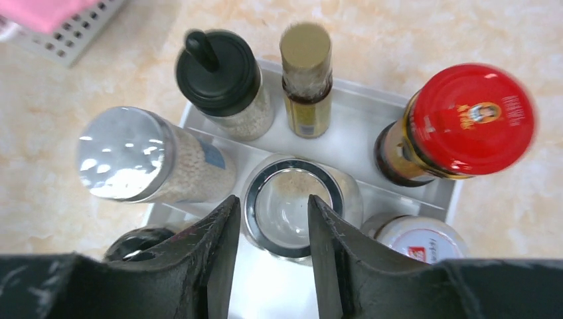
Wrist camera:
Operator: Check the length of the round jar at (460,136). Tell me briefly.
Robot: Around 12.1 centimetres long.
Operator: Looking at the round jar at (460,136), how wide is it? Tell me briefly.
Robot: 6.4 centimetres
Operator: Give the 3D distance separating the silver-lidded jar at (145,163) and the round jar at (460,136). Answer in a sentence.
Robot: My estimate is 18.0 centimetres.
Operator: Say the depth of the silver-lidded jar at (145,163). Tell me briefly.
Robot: Roughly 16.5 centimetres from the viewpoint.
